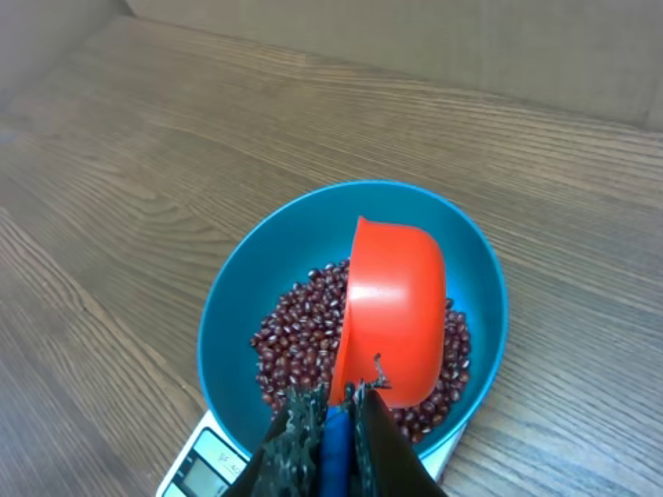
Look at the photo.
Operator: Out of the point at (604, 430) and the point at (101, 166), which is closer in?
Robot: the point at (604, 430)
Operator: Give me the direct distance from the point at (491, 191) to the point at (142, 176). Give it in meters.
Robot: 0.391m
Operator: For this image, determine the depth of the point at (142, 176). Give it in meters.
Robot: 0.531m
Operator: Which is closer: the point at (276, 135), the point at (491, 191)?
Robot: the point at (491, 191)
Operator: Would you say the point at (514, 338) is behind the point at (468, 51), depth-wise, from the camera's view?
Robot: no
